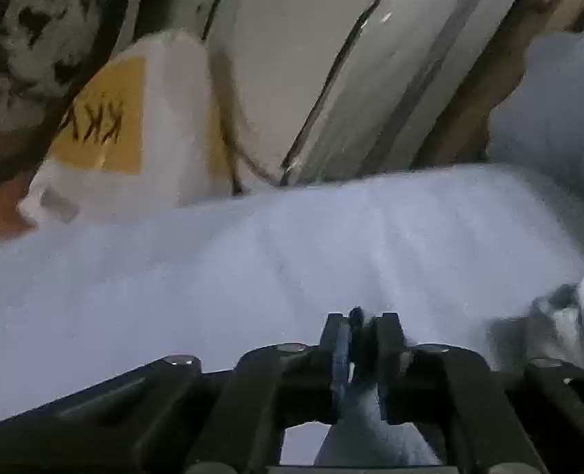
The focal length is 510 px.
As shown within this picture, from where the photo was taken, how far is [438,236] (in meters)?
0.360

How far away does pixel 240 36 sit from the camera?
2.556 feet

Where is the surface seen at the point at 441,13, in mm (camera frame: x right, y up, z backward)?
(205, 317, -658)

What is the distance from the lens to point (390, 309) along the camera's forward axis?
28.4cm

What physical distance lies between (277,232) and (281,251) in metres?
0.015

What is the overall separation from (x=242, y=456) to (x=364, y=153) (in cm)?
77.8

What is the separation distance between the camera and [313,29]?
2.177 ft

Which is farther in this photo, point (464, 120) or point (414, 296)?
point (464, 120)

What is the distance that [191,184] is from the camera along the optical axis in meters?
0.765

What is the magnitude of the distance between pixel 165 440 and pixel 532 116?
0.588 metres

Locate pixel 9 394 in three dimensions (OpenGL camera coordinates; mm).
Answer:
(-111, -61, -171)

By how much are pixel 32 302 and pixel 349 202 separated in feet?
0.710

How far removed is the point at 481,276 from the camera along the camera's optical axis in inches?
13.43

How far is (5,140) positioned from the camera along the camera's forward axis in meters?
0.771

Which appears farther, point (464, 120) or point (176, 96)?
point (464, 120)

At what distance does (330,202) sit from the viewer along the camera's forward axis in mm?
342

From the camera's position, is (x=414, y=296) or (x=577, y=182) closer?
(x=414, y=296)

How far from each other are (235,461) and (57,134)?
0.859 m

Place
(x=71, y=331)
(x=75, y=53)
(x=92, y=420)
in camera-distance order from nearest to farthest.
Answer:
1. (x=92, y=420)
2. (x=71, y=331)
3. (x=75, y=53)

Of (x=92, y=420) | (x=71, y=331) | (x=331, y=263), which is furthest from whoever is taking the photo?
(x=331, y=263)

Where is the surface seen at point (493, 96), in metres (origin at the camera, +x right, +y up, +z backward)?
(0.349, 0.247, -0.831)

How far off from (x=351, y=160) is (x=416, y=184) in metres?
0.417

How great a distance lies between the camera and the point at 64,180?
0.762m
